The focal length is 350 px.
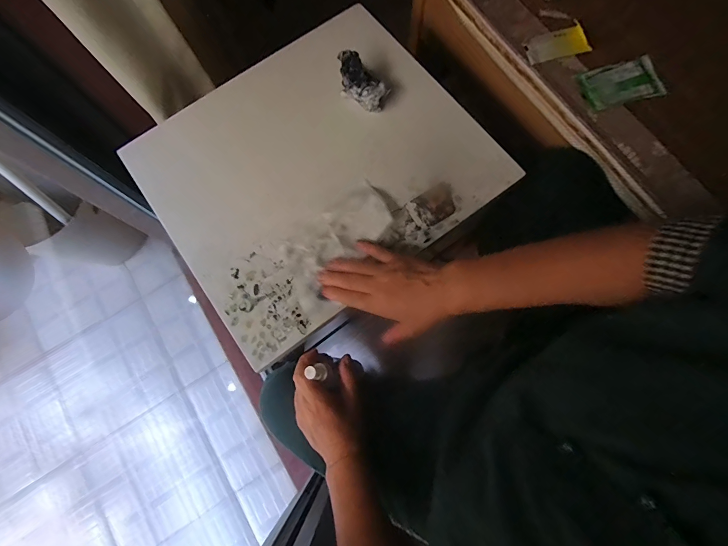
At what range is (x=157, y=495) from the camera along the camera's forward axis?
92.6cm

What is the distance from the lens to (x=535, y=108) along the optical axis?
1.869ft

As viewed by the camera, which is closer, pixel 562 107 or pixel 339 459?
pixel 339 459

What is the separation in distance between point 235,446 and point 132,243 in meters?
0.64

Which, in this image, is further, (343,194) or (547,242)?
(343,194)

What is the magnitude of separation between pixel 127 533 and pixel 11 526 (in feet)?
1.07

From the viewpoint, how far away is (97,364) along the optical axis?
1031 mm

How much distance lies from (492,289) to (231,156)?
39.1cm

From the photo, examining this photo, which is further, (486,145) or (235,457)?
(235,457)

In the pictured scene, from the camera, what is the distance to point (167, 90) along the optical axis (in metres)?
0.54

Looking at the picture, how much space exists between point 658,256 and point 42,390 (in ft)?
4.61

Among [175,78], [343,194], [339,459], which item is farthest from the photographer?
[175,78]

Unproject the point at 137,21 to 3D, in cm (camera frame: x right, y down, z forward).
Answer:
(-29.3, -32.5, 45.7)

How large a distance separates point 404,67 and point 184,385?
92.0 cm

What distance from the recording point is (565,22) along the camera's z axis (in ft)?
1.71

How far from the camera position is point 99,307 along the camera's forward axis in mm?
1032

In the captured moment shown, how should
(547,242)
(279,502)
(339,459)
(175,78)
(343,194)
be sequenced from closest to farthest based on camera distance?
(547,242) → (339,459) → (343,194) → (175,78) → (279,502)

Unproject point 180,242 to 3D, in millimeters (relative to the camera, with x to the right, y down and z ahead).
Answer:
(-248, -42, 478)

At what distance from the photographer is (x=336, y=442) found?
39.8 cm

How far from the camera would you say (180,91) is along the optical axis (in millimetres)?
550

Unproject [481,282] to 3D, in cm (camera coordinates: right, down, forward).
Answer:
(11.8, 1.0, 35.4)

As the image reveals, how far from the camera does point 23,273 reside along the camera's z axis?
1.09m

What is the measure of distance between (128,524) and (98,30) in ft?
3.64
